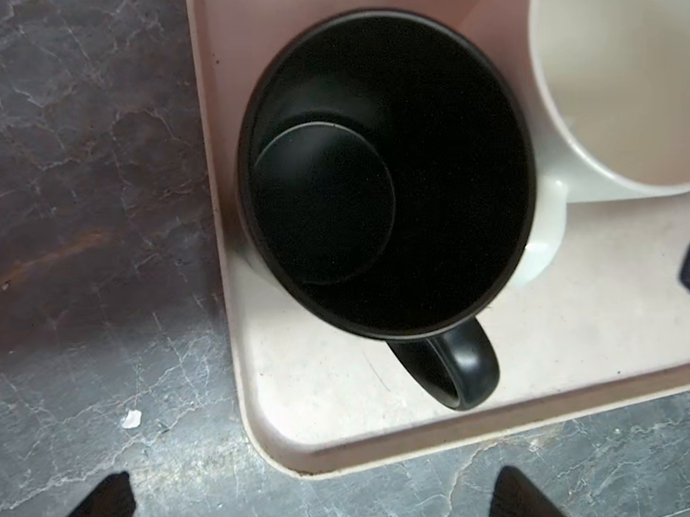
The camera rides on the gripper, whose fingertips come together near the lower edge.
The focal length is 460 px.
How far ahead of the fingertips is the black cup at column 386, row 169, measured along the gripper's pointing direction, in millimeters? The fingertips would come level with the black cup at column 386, row 169 after a forward move of 129 mm.
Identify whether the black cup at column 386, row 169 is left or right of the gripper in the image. Relative to my fingers, the black cup at column 386, row 169 is on my right.
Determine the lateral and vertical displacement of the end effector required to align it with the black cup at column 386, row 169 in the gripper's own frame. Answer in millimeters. To line the gripper up with the black cup at column 386, row 169 in its own frame, it should move 34 mm to the right and 22 mm up.
